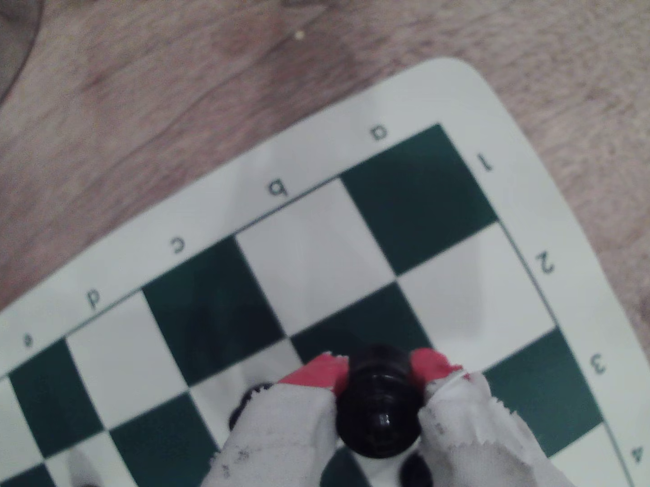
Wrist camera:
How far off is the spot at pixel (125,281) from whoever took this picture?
Roughly 17.8 cm.
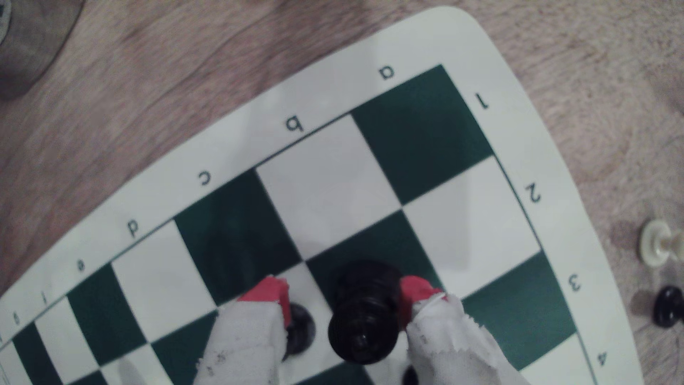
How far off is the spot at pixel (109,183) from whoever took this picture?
Roughly 15.4 cm.
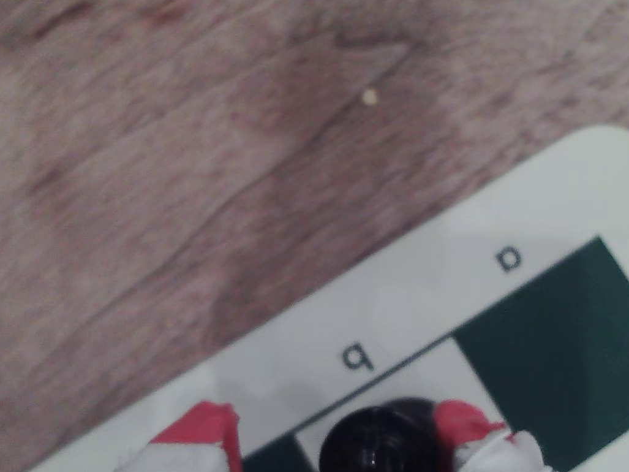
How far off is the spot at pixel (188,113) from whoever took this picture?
Roughly 17.9 cm.
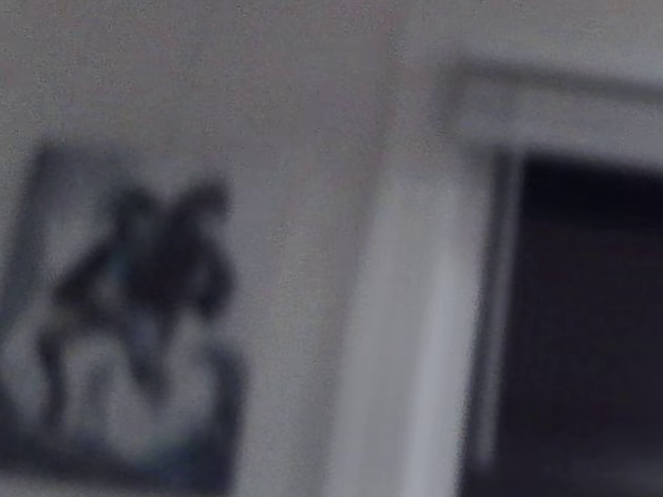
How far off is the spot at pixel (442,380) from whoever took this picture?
Roughly 137.6 cm.
